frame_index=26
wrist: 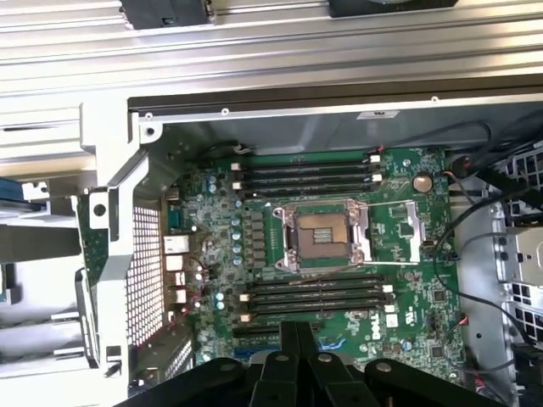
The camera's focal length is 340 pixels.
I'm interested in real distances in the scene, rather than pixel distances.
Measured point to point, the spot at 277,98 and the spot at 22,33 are 14.8 inches apart.
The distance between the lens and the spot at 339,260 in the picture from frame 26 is 14.2 inches.
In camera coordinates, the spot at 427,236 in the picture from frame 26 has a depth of 14.3 inches.
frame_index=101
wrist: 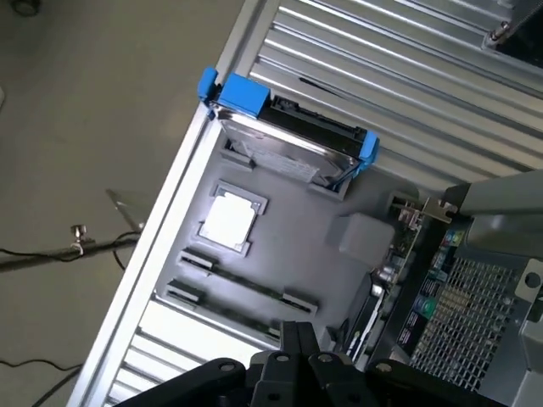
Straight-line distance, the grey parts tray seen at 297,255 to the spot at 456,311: 5.7 inches.
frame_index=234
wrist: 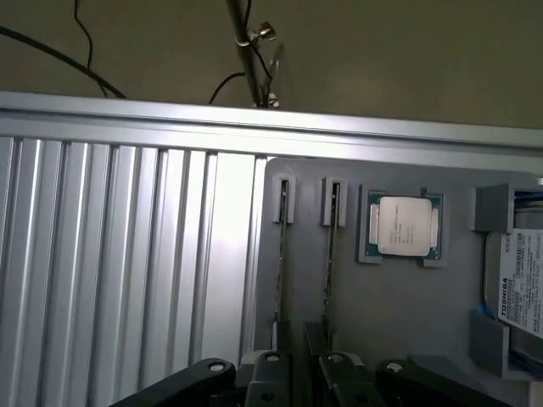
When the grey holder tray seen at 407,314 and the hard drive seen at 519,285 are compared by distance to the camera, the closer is the hard drive.
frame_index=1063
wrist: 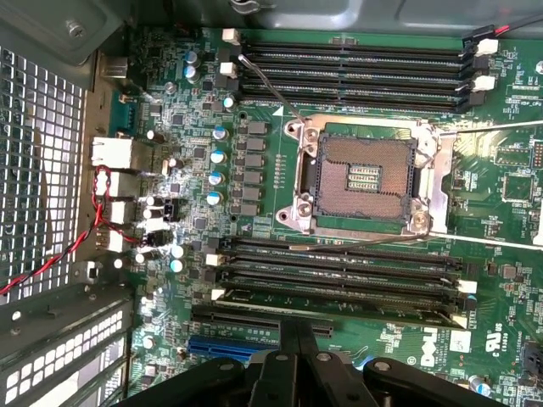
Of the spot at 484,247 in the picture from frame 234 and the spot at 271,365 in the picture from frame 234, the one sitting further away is the spot at 484,247 in the picture from frame 234.
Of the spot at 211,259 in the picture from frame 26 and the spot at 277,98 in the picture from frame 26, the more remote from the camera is the spot at 211,259 in the picture from frame 26.
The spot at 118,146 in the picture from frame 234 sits 10.4 inches from the camera.
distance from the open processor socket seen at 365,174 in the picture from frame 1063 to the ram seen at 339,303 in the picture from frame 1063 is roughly 3.2 inches
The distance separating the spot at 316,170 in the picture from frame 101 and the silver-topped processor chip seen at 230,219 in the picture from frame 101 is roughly 4.6 inches.
